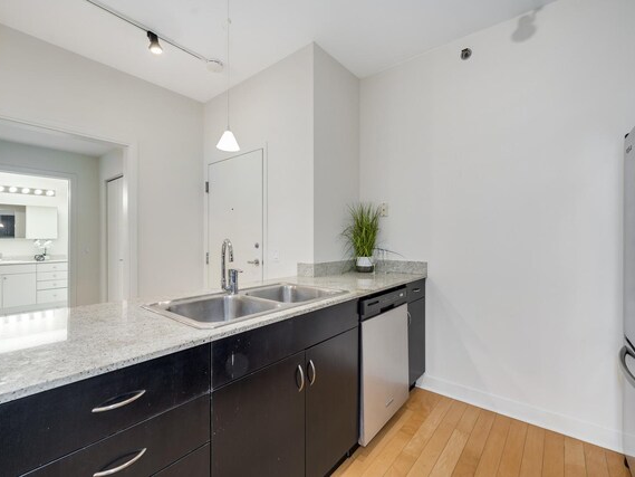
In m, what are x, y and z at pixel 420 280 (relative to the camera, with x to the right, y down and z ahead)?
(0.82, 0.33, 2.22)

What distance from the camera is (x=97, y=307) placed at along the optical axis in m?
1.29

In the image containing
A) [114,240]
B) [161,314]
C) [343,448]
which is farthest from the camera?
[114,240]

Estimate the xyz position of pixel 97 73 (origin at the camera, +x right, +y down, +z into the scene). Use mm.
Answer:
(-1876, -1420, 2565)

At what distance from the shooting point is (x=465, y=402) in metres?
2.10

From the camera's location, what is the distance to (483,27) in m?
2.04

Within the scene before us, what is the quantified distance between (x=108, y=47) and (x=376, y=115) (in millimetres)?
2266

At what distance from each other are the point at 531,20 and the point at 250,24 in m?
1.95

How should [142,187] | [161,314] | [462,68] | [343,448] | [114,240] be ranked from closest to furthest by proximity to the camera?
[161,314] < [343,448] < [462,68] < [142,187] < [114,240]

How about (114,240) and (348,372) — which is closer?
(348,372)

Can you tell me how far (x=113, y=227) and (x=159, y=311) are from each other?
3897 mm

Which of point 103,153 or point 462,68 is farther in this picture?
point 103,153

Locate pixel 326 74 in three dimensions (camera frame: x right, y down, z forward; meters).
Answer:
(0.08, -1.36, 2.37)

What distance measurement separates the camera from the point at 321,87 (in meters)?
2.32

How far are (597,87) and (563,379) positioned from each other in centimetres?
182

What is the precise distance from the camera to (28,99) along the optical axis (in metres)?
2.22

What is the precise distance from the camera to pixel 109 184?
4417 millimetres

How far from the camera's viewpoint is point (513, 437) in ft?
5.63

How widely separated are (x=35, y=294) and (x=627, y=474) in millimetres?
7394

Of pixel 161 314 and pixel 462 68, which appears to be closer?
pixel 161 314

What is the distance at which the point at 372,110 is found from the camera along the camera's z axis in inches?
105

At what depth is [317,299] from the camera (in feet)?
4.66

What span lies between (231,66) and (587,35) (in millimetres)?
2611
